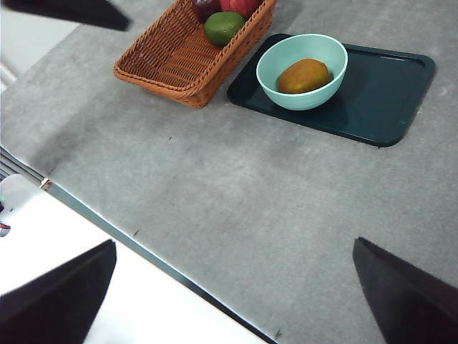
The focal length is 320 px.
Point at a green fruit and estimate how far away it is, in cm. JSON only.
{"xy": [223, 25], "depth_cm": 53.3}
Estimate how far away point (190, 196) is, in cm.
43.7
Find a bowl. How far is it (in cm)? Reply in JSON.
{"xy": [323, 48], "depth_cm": 45.4}
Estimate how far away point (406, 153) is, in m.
0.39
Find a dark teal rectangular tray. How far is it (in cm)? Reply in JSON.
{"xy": [373, 107], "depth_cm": 43.0}
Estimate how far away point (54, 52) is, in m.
0.77
